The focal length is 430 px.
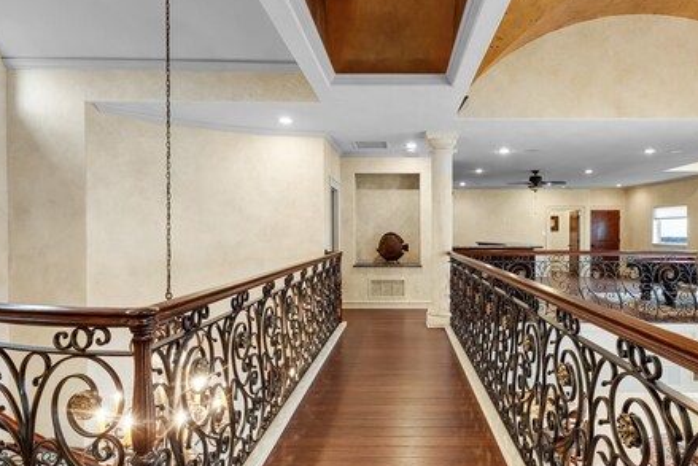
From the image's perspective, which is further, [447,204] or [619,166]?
[619,166]

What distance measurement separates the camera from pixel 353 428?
118 inches

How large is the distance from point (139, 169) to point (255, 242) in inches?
63.7

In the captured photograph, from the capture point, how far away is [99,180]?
4.95m

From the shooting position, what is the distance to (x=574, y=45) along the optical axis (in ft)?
14.2

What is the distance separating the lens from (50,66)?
4586 mm

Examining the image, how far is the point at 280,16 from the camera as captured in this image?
2.47 m

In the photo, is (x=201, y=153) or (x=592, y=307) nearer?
(x=592, y=307)

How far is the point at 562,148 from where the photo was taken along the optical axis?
630 cm

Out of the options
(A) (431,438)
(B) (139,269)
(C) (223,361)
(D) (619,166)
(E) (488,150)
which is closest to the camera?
(C) (223,361)

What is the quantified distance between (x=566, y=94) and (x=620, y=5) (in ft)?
3.33

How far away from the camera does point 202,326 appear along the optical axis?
77.8 inches

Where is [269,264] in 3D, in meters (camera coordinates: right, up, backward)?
(-1.03, -0.40, -5.98)

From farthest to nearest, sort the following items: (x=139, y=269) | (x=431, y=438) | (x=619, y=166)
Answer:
(x=619, y=166)
(x=139, y=269)
(x=431, y=438)

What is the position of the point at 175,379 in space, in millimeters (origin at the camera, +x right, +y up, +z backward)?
(-692, -589, -1904)

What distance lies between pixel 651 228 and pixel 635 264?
643 cm

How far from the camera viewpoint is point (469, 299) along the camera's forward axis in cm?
407

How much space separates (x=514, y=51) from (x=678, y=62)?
1817 millimetres

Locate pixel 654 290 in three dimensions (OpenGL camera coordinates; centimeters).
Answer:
(474, -89, -619)

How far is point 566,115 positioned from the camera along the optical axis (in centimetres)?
445

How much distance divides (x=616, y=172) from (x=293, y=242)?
7583 millimetres

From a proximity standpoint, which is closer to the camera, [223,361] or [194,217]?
[223,361]

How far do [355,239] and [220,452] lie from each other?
571 cm
